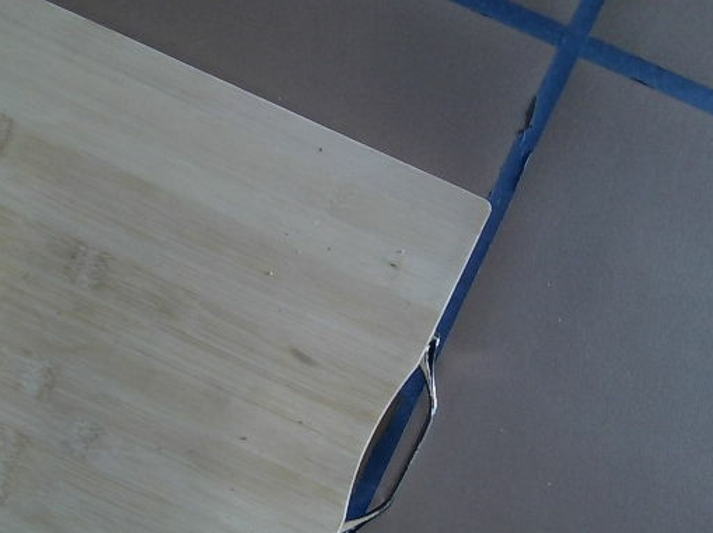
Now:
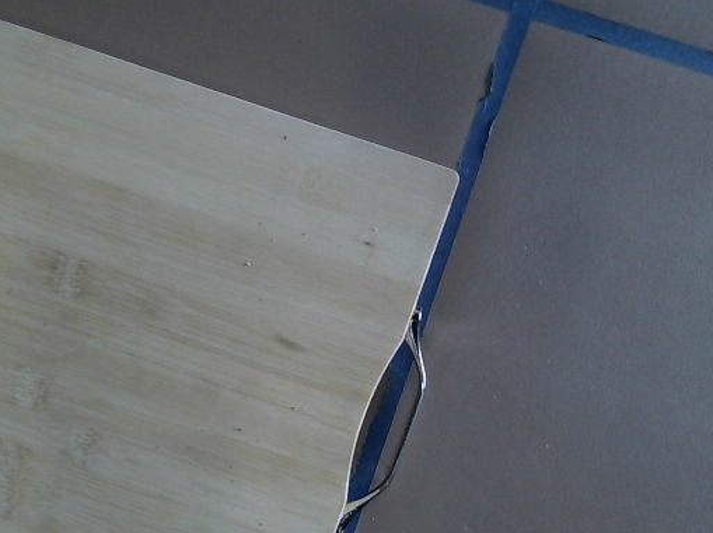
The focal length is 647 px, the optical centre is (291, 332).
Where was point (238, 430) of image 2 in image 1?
[243, 438]
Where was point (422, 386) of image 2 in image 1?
[431, 412]
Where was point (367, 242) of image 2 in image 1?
[392, 263]
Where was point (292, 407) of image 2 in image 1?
[299, 421]
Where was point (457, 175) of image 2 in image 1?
[489, 205]
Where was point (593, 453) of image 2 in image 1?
[593, 495]
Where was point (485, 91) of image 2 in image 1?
[525, 123]
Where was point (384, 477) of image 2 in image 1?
[384, 499]
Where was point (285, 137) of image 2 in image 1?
[320, 149]
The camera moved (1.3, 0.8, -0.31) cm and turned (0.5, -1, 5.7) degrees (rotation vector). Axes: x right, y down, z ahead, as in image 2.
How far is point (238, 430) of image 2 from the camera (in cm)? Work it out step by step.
In image 1: (243, 438)
Lens distortion: small
Corrected for the turn = (243, 438) rotated by (-0.5, 1, -5.7) degrees = (265, 447)
Disparity in x = 265 - 238 = 27 px
Pixels from centre = 265 - 291 = -26 px
Depth = (focal length * move right - pixels from centre * move ahead) / disparity = (647 * 1.3 - (-26) * (-0.31)) / 27 = (841.1 - 8.06) / 27 = 833.04 / 27 = 30.9 cm
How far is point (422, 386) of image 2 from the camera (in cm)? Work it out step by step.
In image 1: (431, 412)
Lens distortion: small
Corrected for the turn = (431, 412) rotated by (-0.5, 1, -5.7) degrees = (451, 403)
Disparity in x = 451 - 422 = 29 px
Pixels from centre = 451 - 291 = 160 px
Depth = (focal length * move right - pixels from centre * move ahead) / disparity = (647 * 1.3 - 160 * (-0.31)) / 29 = (841.1 - (-49.6)) / 29 = 890.7 / 29 = 30.7 cm
